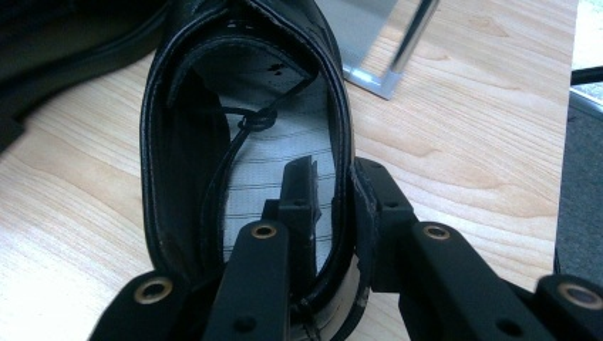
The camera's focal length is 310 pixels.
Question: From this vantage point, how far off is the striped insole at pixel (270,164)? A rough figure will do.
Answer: 19 centimetres

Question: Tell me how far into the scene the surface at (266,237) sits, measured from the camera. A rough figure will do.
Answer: 7 centimetres

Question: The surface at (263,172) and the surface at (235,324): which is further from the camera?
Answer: the surface at (263,172)

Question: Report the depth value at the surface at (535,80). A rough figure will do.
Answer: 27 centimetres

